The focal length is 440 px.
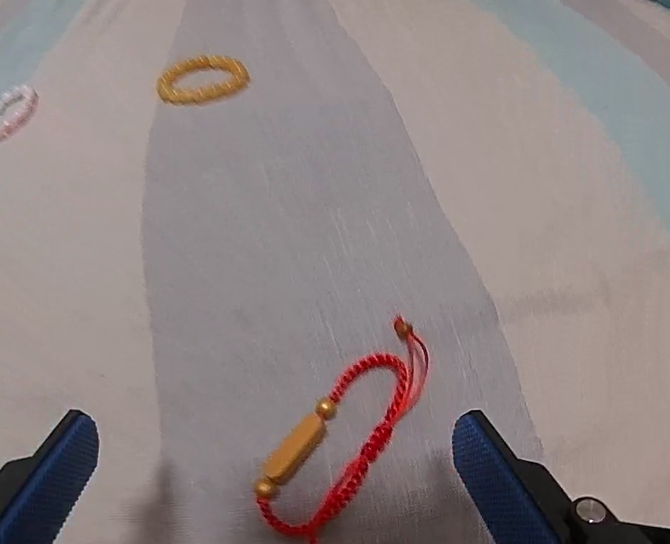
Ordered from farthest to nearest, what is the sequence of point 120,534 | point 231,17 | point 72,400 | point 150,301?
point 231,17 > point 150,301 > point 72,400 > point 120,534

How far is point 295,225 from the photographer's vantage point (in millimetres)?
207

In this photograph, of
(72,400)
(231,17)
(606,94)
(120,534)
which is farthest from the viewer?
(231,17)

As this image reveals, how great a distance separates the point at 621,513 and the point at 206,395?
18.4 centimetres

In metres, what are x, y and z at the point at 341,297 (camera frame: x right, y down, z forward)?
(0.003, 0.011, 0.188)

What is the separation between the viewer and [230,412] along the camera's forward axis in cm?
16.0

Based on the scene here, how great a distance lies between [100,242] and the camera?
0.658 ft

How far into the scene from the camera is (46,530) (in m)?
0.066

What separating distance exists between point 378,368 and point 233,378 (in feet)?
0.189

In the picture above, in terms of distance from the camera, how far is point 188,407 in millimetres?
160

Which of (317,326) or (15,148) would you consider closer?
(317,326)

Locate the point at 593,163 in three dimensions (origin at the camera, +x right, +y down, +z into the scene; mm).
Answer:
(167, -71, 240)

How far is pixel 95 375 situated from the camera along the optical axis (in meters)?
0.164

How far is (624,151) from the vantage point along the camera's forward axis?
250 millimetres

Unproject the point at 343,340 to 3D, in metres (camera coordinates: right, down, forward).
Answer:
(0.004, 0.028, 0.177)

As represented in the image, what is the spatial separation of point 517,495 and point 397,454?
0.079 metres

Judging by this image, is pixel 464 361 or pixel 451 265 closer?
pixel 464 361

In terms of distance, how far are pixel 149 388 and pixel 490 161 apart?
212 millimetres

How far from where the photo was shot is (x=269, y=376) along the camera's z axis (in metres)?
0.168

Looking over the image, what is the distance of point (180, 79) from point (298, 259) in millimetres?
182

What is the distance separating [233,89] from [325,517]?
0.252 meters

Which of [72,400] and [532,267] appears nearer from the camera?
[72,400]

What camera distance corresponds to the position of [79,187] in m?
0.222
